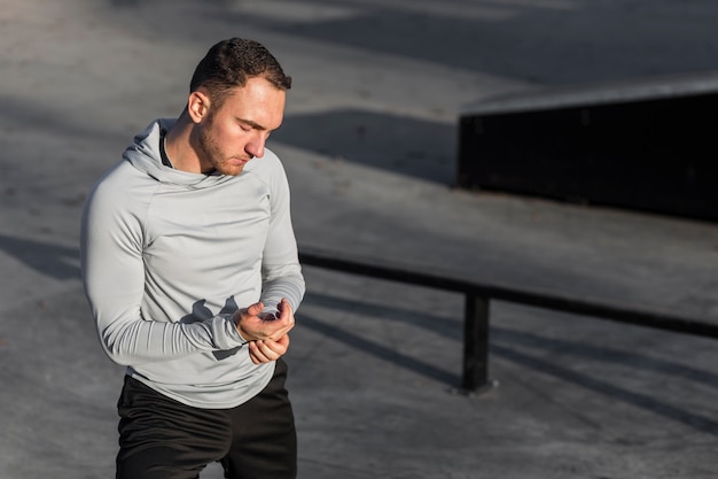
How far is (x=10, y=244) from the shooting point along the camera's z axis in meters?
19.1

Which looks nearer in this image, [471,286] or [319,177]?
[471,286]

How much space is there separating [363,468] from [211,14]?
103 feet

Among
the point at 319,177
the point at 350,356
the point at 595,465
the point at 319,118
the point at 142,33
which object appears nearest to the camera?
the point at 595,465

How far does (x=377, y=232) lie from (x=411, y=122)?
322 inches

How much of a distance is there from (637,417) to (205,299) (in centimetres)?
633

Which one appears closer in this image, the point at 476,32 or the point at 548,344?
the point at 548,344

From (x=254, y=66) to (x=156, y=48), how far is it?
2931 centimetres

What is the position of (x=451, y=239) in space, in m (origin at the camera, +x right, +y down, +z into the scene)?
(0.78, 0.00, 20.41)

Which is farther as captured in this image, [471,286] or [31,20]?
[31,20]

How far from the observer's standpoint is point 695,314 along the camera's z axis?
41.7 feet

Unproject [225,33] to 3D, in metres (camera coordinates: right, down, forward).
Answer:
(-2.18, -3.34, 39.55)

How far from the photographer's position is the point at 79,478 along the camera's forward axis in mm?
11840

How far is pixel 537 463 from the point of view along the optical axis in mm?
12407

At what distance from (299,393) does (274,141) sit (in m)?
12.4

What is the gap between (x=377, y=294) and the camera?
57.7ft

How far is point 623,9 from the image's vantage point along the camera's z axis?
159 ft

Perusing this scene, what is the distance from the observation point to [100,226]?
7.19m

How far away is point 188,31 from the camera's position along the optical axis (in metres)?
39.5

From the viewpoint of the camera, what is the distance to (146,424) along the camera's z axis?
769cm

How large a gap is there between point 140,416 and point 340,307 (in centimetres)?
930

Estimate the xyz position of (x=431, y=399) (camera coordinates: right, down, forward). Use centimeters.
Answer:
(42, 92, 1404)

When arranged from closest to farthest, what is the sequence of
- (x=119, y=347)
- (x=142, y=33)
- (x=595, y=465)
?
(x=119, y=347), (x=595, y=465), (x=142, y=33)
